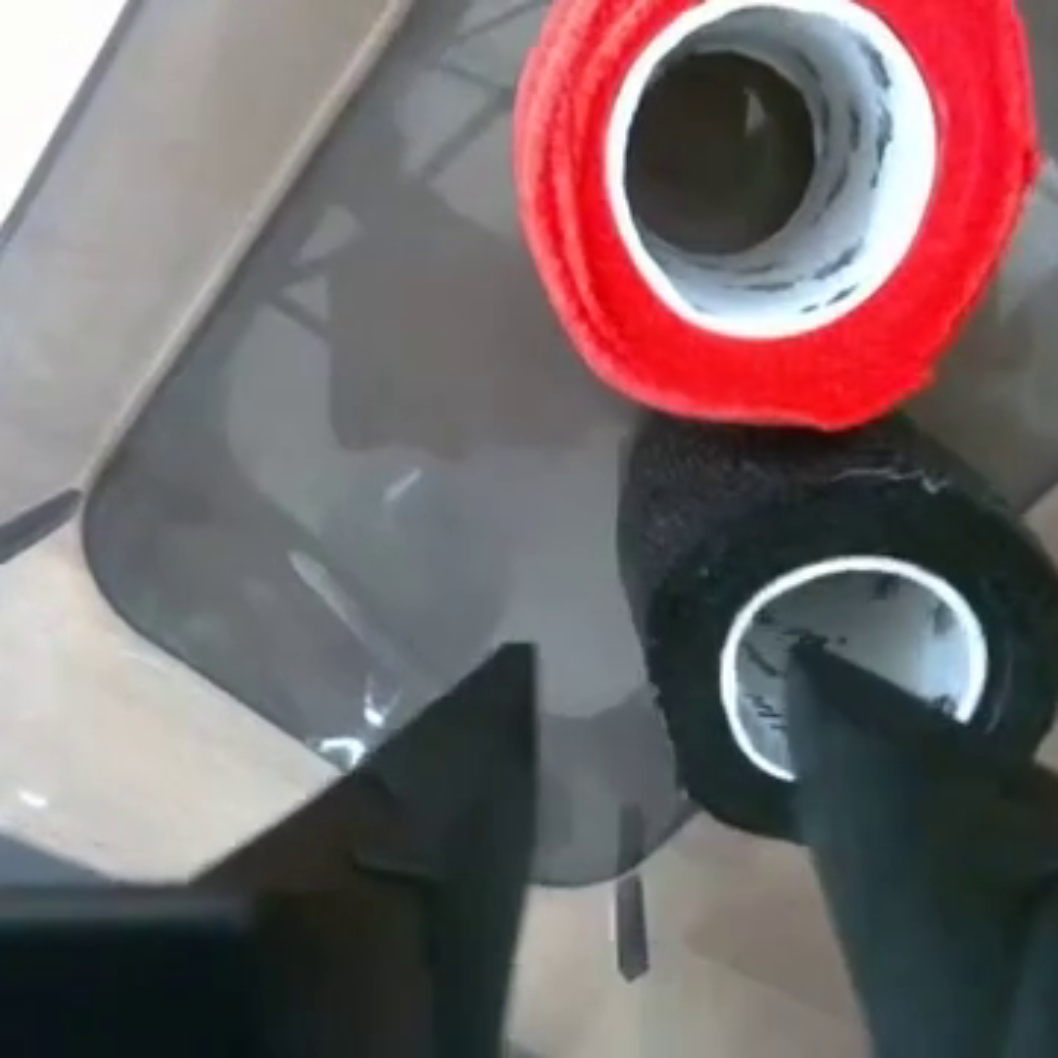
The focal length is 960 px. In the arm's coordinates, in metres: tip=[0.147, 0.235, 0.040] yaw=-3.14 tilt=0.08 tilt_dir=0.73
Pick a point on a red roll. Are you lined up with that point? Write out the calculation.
Red roll: pixel (780, 192)
Going straight down, the gripper lands at: (679, 691)
Gap right in the picture ≈ 0.014 m
Gap up in the picture ≈ 0.050 m
Picture right, in the arm's axes = (cos(yaw), sin(yaw)) = (cos(-3.14), sin(-3.14)) = (-1.000, -0.002)
Picture up, in the arm's axes = (-sin(yaw), cos(yaw)) = (0.002, -1.000)
Move = gap right × picture right + gap up × picture up = 0.014 × (-1.000, -0.002) + 0.050 × (0.002, -1.000) = (-0.014, -0.050) m
Target = tip + move = (0.147, 0.235) + (-0.014, -0.050) = (0.133, 0.185) m
Length of the move = √((-0.014)² + (-0.050)²) = 0.052 m
Lined up (within 0.02 m)? 0.052 ≥ 0.02, so no
